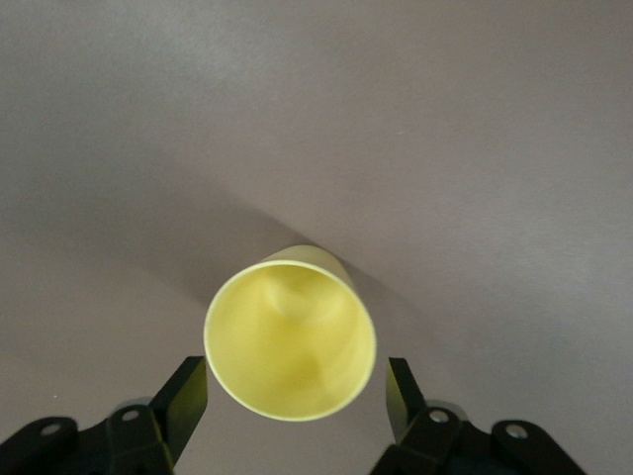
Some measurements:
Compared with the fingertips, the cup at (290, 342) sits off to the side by 0.7 cm to the left.
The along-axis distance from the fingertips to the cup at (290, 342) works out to 5.9 cm.
